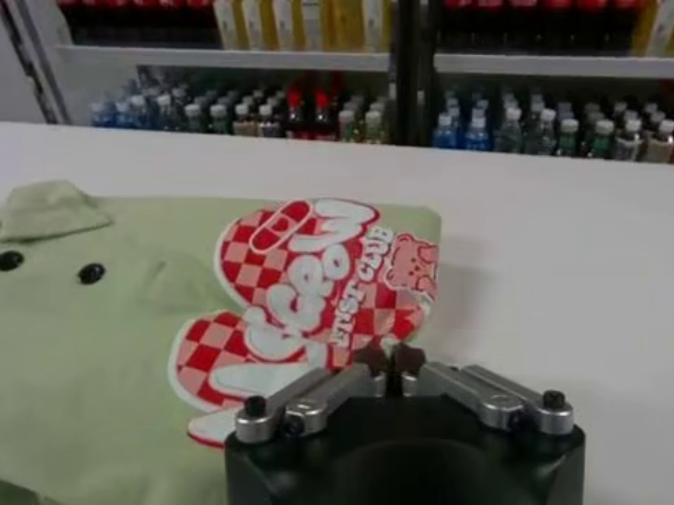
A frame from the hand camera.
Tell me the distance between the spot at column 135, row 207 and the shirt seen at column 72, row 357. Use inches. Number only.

5.3

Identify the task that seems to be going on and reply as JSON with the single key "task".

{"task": "handling or folding a green garment on a white table"}

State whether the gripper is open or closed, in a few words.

closed, or nearly so

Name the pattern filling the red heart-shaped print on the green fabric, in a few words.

red and pink checkered

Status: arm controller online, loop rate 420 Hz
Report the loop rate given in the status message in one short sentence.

The loop rate is 420 Hz.

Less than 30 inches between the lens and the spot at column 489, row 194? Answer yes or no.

Yes.

